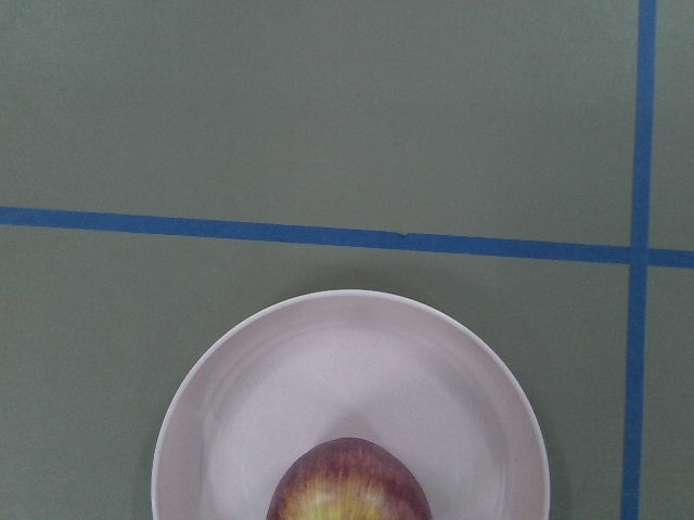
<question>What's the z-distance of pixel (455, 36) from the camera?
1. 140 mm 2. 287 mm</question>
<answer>2</answer>
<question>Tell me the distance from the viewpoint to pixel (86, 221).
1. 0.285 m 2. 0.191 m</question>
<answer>1</answer>
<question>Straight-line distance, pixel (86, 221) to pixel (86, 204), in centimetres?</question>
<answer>1.0 cm</answer>
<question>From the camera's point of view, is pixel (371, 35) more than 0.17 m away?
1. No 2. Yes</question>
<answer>2</answer>
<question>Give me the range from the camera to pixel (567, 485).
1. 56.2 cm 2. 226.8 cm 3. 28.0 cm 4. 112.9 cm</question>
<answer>3</answer>
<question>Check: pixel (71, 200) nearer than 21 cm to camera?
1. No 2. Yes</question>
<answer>1</answer>
